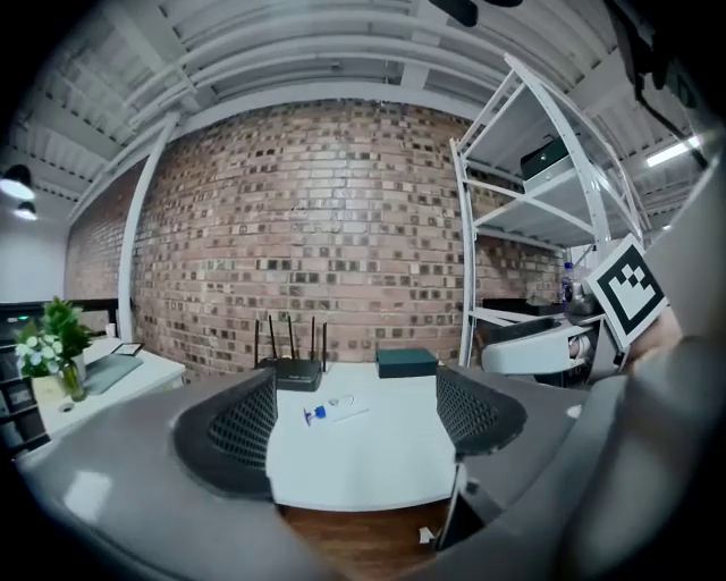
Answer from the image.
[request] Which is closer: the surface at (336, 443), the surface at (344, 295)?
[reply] the surface at (336, 443)
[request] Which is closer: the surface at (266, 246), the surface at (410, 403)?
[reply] the surface at (410, 403)
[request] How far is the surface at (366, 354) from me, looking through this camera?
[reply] 75.8 centimeters
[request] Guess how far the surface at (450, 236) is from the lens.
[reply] 79.3 centimeters
